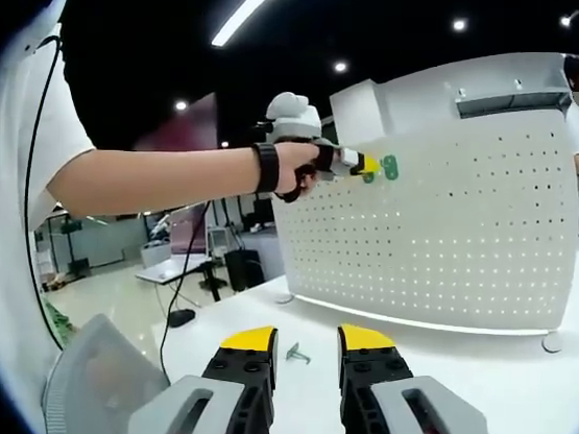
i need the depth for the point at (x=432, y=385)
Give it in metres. about 0.043m
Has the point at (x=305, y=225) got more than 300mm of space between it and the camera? yes
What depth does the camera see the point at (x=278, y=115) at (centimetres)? about 28.3cm
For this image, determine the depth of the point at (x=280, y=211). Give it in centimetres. about 62.1cm
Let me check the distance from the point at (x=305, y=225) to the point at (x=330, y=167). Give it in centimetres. about 25.9cm
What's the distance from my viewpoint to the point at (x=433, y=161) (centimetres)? about 29.4cm
